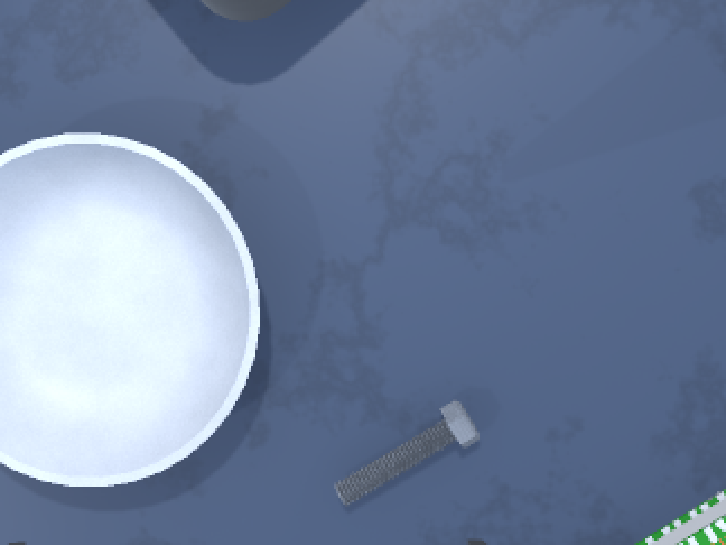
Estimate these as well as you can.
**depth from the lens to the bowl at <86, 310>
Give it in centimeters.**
28.1

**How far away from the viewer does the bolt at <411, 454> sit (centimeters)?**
28.0

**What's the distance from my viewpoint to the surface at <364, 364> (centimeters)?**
28.6

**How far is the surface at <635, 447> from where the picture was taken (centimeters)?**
28.7

